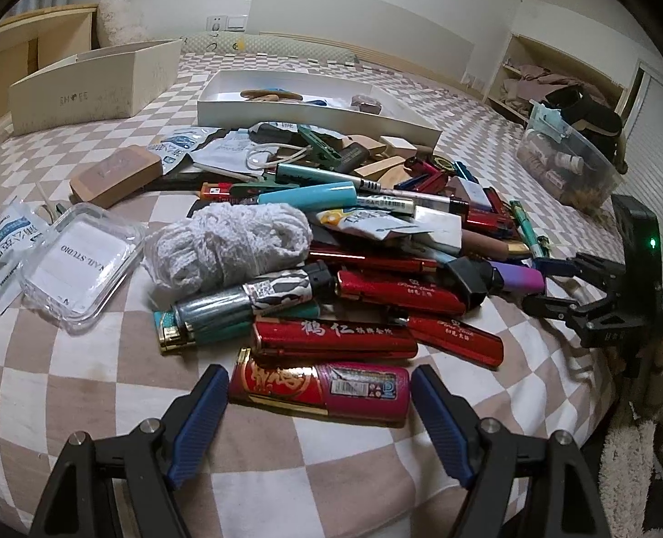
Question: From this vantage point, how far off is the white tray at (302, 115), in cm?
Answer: 28 cm.

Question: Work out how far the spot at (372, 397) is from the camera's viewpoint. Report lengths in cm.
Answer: 11 cm.

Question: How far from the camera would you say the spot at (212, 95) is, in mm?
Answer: 356 mm.

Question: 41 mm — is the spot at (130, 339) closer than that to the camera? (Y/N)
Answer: N.

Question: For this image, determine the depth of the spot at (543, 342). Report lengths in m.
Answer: 0.17 m.

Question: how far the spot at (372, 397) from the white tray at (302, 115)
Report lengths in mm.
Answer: 288 mm.

